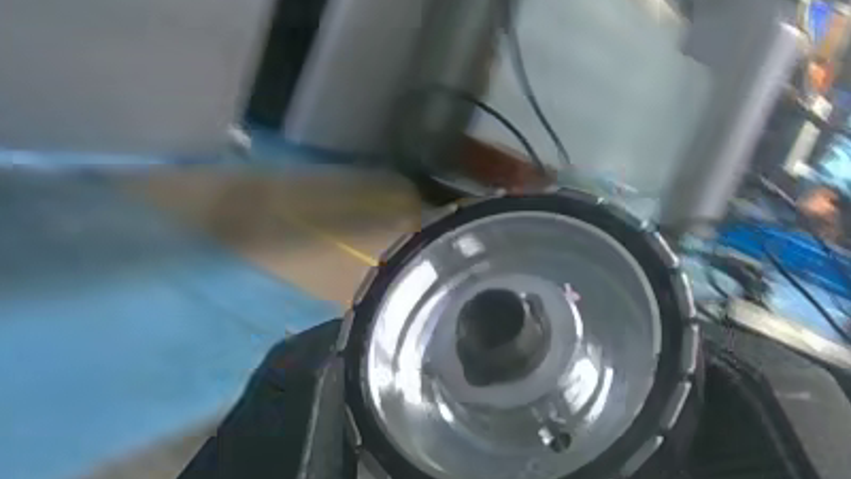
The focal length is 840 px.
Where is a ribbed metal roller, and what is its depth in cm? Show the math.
Position in the image: (522, 335)
Edges: (349, 404), (698, 364)
Span in the image = √((698 − 349)² + (404 − 364)²) = 351 px
True span ≈ 3.7 cm
Distance from the camera = focal length × true span / span in the image = 840 × 3.7 / 351 = 8.9 cm
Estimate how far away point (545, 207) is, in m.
0.100
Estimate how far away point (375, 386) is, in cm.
9.3
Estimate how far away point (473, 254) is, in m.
0.102
